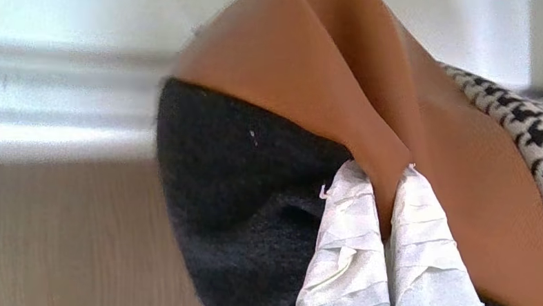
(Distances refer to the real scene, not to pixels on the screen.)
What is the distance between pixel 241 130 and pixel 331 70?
3.3 cm

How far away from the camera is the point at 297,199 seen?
0.127 meters

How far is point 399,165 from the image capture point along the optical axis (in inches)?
4.61

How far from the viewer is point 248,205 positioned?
13.8 cm

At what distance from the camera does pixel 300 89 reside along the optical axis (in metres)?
0.130

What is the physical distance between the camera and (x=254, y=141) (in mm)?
138

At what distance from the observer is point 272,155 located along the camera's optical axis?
13.6 cm

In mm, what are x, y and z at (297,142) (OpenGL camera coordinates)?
(8, 3, -132)

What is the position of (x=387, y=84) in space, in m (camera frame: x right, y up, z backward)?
(0.038, 0.022, -0.143)

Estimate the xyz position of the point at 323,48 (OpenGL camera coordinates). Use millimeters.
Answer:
(16, 30, -132)

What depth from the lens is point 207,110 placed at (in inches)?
5.72

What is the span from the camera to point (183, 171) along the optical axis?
0.480ft

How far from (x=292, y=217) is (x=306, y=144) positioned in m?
0.022

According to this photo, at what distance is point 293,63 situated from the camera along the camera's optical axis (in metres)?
0.135
